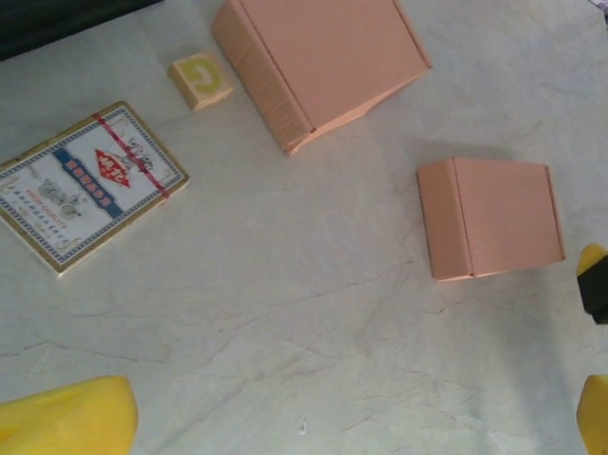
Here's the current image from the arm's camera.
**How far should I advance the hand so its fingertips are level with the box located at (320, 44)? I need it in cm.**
about 27.4 centimeters

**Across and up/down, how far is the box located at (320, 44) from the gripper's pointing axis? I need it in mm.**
23 millimeters to the left, 56 millimeters up

